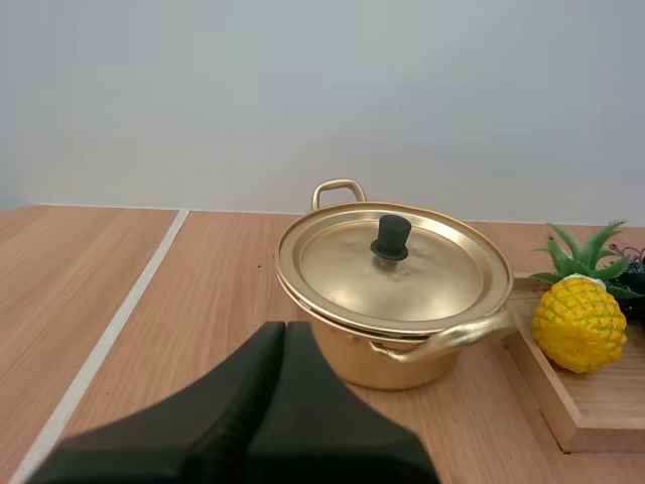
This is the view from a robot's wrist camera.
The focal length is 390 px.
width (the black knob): 2.0 centimetres
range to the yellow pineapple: 25.8 centimetres
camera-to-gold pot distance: 24.5 centimetres
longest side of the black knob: 3.4 centimetres
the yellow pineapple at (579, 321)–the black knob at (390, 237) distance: 13.7 centimetres
